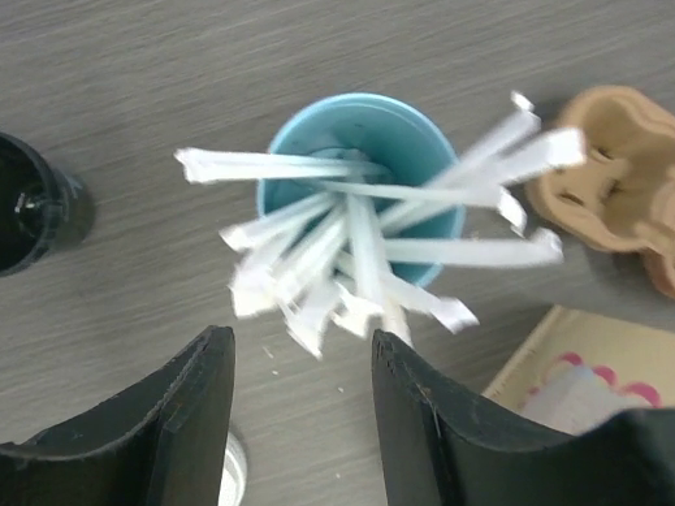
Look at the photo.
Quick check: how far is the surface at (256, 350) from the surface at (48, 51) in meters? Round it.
0.28
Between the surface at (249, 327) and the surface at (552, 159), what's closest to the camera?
surface at (552, 159)
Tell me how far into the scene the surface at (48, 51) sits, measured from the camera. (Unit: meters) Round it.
0.39
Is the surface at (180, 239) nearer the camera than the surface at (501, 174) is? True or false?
false
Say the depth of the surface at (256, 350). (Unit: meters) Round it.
0.41
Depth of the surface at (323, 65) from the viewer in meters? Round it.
0.41
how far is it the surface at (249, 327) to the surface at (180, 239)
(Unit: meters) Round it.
0.09
